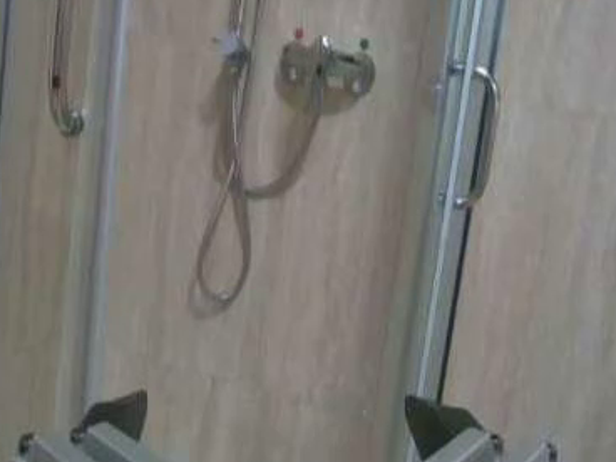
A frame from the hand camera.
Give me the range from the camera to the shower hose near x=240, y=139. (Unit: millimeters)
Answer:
1150 mm
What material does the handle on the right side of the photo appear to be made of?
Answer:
Shiny metal
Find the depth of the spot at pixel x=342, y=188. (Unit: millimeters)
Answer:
1146 mm
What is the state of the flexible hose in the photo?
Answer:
The hose is hanging down against the wall in a loop.
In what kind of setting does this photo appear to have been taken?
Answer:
The photo appears to have been taken in a bathroom, facing a shower area.
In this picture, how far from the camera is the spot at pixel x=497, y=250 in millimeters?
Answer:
1143 mm
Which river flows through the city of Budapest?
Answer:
The Danube flows through the city of Budapest.
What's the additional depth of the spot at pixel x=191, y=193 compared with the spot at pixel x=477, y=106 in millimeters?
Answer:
372 mm
